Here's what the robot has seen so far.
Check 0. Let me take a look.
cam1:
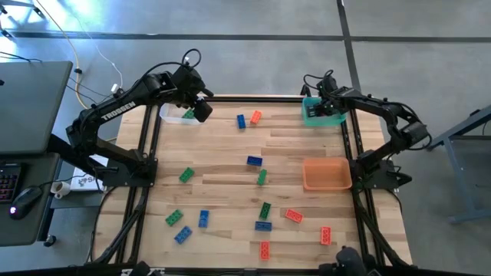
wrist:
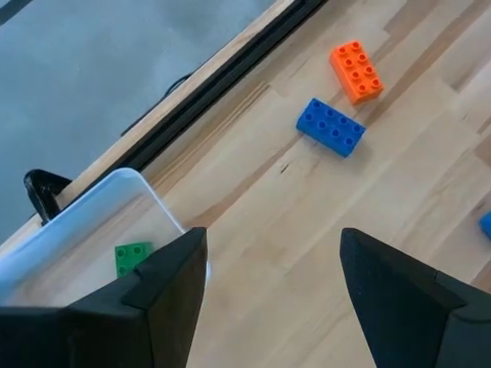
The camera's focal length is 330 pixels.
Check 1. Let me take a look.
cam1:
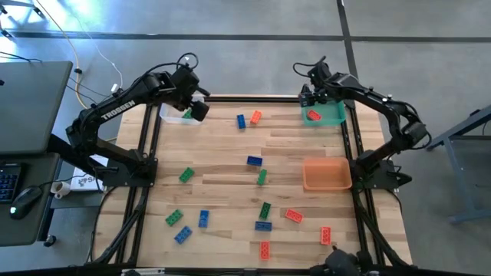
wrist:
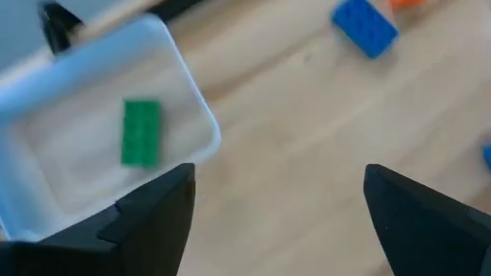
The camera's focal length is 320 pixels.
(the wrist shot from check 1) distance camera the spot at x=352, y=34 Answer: That's 32.1 cm.
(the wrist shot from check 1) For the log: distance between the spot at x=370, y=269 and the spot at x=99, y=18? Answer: Roughly 37.1 cm.
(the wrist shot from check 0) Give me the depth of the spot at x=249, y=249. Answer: Depth: 33.7 cm.
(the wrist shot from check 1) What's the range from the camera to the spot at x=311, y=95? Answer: Looks like 32.8 cm.
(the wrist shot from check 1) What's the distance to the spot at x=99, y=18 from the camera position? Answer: The depth is 32.6 cm.
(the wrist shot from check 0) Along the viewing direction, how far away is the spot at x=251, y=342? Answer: Its depth is about 31.7 cm.
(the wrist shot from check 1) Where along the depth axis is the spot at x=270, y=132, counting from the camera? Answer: 32.7 cm or so.
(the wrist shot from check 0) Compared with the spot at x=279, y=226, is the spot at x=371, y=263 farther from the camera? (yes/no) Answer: no
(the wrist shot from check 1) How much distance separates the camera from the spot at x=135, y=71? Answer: The depth is 32.9 cm.
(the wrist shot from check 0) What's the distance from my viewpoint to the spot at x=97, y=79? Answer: That's 133.9 cm.
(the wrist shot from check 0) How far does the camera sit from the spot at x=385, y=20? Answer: About 38.5 cm from the camera.
